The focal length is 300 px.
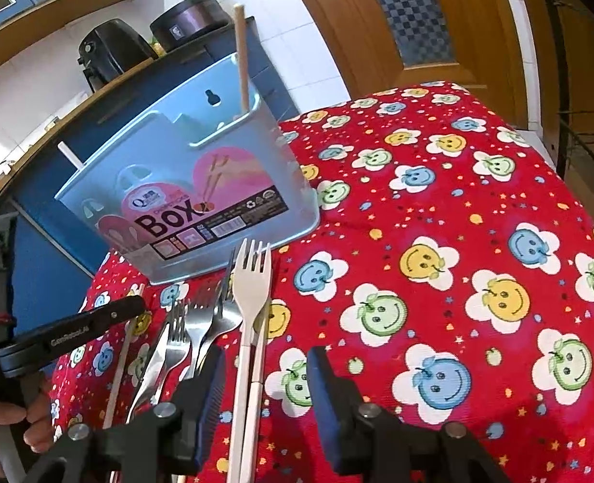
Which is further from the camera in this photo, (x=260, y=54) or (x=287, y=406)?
(x=260, y=54)

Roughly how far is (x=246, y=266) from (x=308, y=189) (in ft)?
0.294

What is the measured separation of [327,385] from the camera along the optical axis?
89mm

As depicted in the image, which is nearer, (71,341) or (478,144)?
(71,341)

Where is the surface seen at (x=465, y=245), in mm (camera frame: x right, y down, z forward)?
(108, -1, 167)

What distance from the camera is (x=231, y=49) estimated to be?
1.032 metres

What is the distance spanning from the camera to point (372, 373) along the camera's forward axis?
138 mm

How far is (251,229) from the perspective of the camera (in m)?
0.230

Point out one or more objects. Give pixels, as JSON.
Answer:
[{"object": "wooden door", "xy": [408, 18]}]

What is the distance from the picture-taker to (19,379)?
113 mm

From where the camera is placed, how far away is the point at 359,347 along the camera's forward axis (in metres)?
0.153

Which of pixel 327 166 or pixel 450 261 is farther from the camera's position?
pixel 327 166

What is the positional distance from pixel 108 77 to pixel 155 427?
1184mm

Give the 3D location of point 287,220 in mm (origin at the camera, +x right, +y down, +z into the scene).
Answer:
(-7, -16, 228)

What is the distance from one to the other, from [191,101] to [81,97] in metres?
1.217

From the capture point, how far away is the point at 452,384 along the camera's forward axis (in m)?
0.116

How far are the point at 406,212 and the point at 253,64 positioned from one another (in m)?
1.264

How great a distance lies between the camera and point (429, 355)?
0.132m
